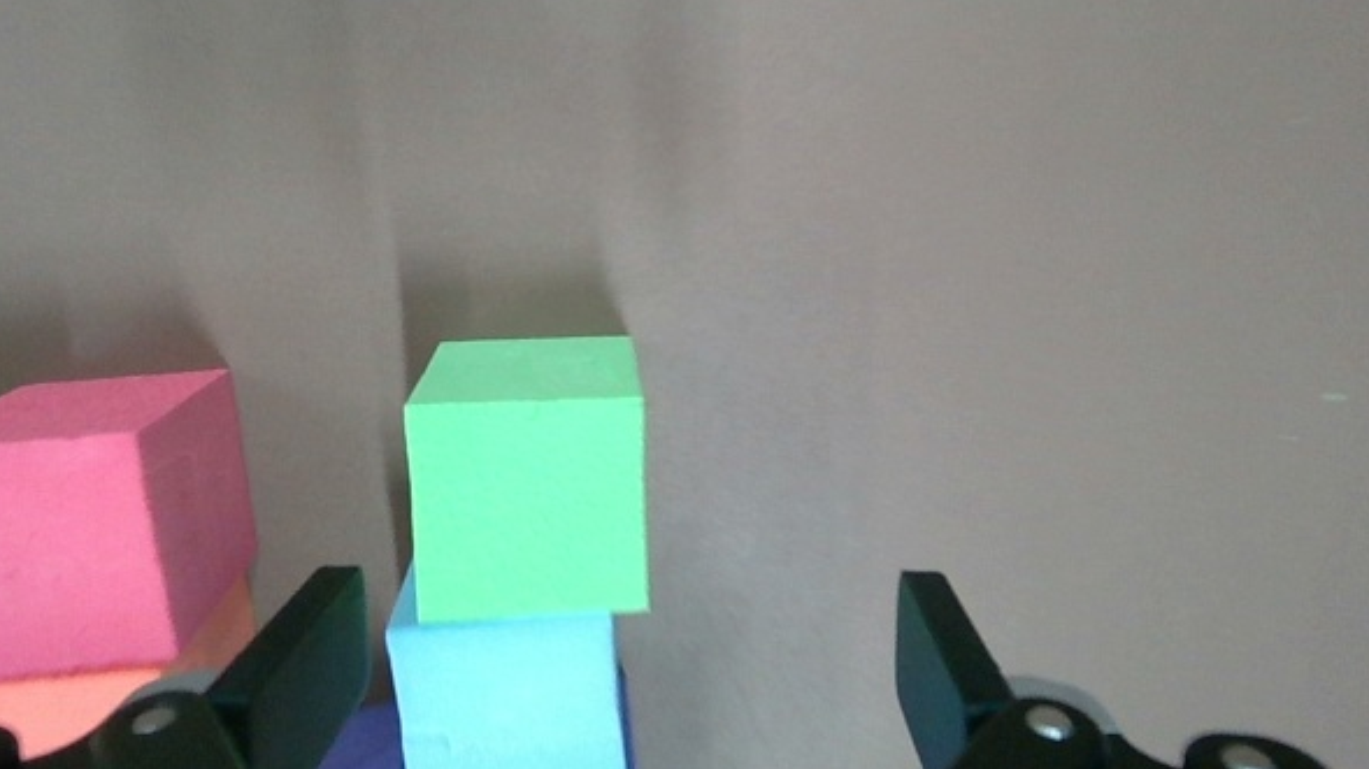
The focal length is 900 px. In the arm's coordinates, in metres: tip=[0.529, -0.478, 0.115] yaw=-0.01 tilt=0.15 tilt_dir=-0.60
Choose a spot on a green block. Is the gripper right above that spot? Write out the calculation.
Green block: pixel (528, 472)
Spot straight below the gripper: (616, 493)
Offset right in the picture ≈ -0.021 m
Offset up in the picture ≈ 0.007 m
Picture right, in the arm's axes = (cos(yaw), sin(yaw)) = (cos(-0.01), sin(-0.01)) = (1.000, -0.010)
Picture up, in the arm's axes = (-sin(yaw), cos(yaw)) = (0.010, 1.000)
Move = offset right × picture right + offset up × picture up = -0.021 × (1.000, -0.010) + 0.007 × (0.010, 1.000) = (-0.021, 0.007) m
New position = tip + move = (0.529, -0.478) + (-0.021, 0.007) = (0.508, -0.471) m
Length of the move = √((-0.021)² + 0.007²) = 0.022 m
Lined up (within 0.02 m)? 0.022 ≥ 0.02, so no
